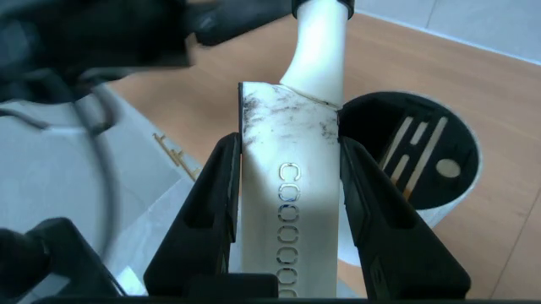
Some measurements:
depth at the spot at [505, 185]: 42 cm.
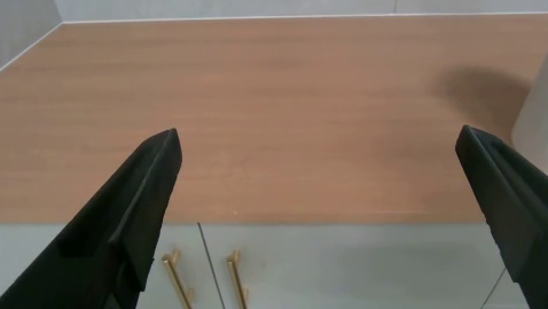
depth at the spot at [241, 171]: 46 cm.
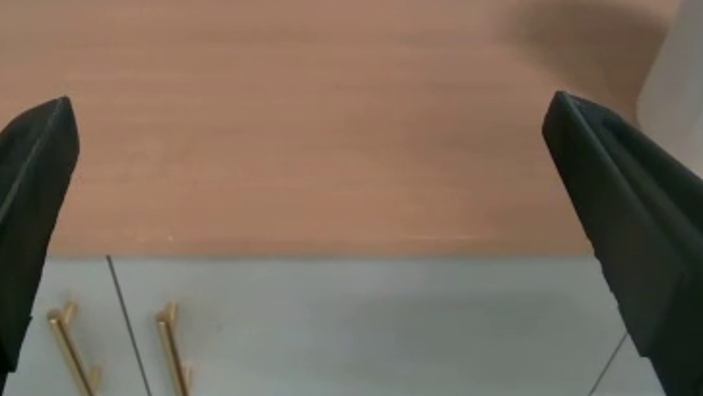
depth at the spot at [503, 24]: 63 cm.
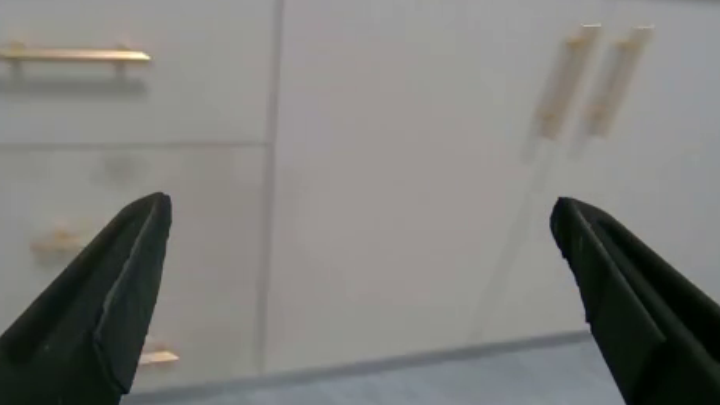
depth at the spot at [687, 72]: 82 cm.
